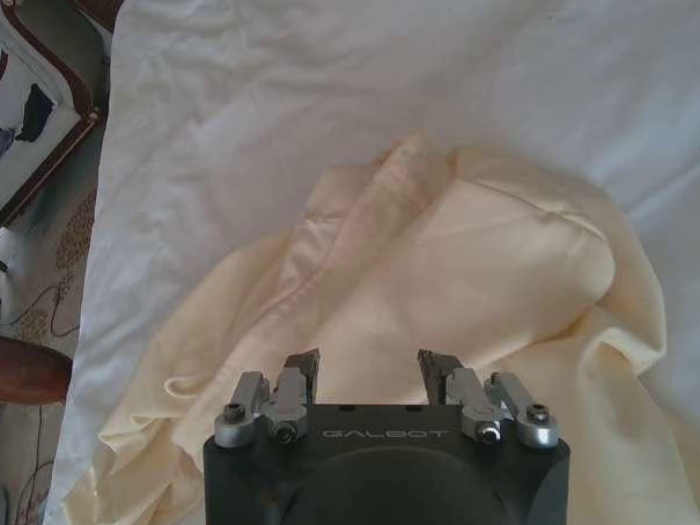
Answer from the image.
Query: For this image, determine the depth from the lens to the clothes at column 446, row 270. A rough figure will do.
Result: 10 inches
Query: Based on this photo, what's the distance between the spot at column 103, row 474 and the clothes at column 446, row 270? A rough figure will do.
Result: 13 inches
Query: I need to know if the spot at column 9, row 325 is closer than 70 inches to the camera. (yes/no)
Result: no
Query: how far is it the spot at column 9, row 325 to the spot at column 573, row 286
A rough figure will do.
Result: 134 inches
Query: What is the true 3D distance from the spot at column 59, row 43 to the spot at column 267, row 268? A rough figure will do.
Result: 114 inches
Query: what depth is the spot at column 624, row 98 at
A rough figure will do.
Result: 11 inches
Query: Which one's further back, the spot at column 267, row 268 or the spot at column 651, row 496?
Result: the spot at column 267, row 268
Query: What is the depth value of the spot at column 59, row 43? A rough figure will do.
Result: 98 inches
